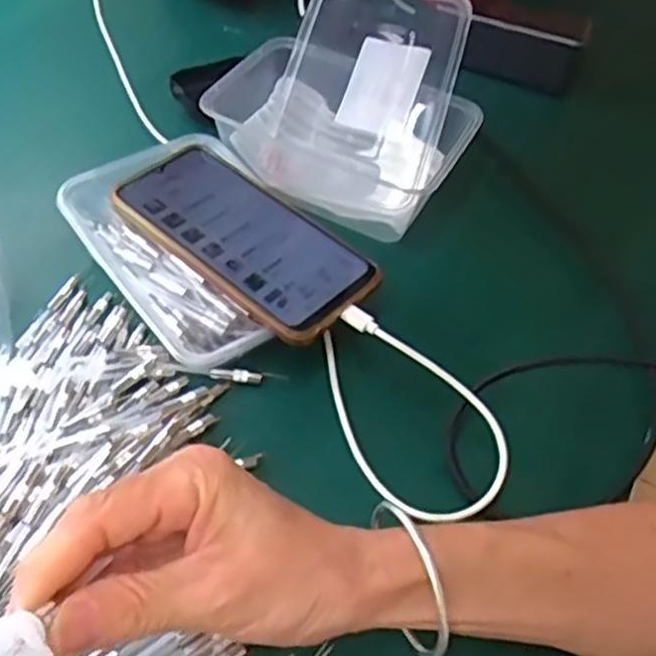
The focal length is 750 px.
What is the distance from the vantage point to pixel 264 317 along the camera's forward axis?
0.408 meters

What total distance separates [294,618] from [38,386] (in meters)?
0.207

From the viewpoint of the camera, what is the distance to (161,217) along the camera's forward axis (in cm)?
45.1

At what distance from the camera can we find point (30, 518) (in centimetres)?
34.5

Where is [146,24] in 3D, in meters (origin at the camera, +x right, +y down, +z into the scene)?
(-0.186, -0.312, 0.751)

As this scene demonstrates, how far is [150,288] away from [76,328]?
4.9cm

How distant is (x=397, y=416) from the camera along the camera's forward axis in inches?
16.32

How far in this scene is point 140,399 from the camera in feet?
1.311

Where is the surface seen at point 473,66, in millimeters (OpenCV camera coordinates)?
(136, -244, 691)

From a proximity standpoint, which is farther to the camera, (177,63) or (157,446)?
(177,63)

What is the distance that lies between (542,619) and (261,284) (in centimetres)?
21.8

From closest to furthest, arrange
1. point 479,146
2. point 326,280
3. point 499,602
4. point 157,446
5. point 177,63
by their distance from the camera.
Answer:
1. point 499,602
2. point 157,446
3. point 326,280
4. point 479,146
5. point 177,63

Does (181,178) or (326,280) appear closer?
(326,280)

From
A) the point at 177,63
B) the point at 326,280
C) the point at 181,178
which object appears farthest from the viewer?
the point at 177,63

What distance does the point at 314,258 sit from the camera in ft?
1.428

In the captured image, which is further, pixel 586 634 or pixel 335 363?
pixel 335 363

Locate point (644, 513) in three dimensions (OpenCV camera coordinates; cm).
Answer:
(14.1, 8.3, 34.2)

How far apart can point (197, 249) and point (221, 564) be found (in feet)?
0.724

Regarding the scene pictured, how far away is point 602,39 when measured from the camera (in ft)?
3.399

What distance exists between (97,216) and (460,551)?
31.2cm

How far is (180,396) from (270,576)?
16.0 cm

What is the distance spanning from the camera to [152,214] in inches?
17.80

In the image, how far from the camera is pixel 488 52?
67.3cm
